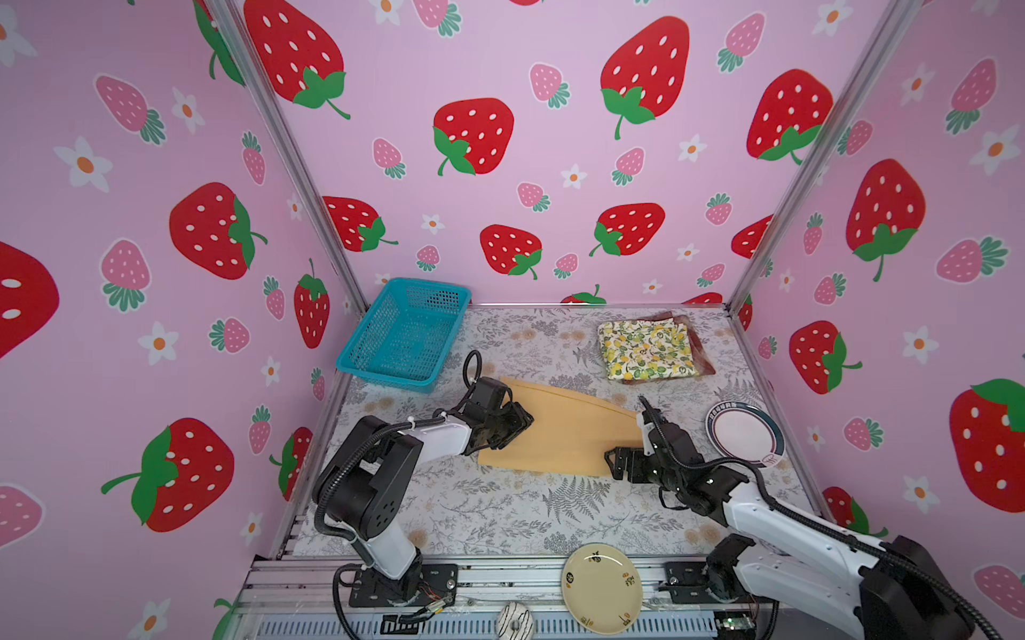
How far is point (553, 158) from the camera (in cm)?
92.4
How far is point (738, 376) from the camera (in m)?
1.077
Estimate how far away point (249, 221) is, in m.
0.774
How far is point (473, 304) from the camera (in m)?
1.278
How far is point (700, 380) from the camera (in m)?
1.073
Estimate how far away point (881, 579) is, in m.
0.420
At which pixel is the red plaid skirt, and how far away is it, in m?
(703, 365), 1.076 m
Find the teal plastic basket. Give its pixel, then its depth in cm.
(404, 340), 115.8 cm
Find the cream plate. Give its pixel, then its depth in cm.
(602, 586), 75.0 cm
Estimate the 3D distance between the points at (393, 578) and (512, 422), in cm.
35.9
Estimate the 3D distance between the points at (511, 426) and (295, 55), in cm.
85.7
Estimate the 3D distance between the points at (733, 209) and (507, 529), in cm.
97.2
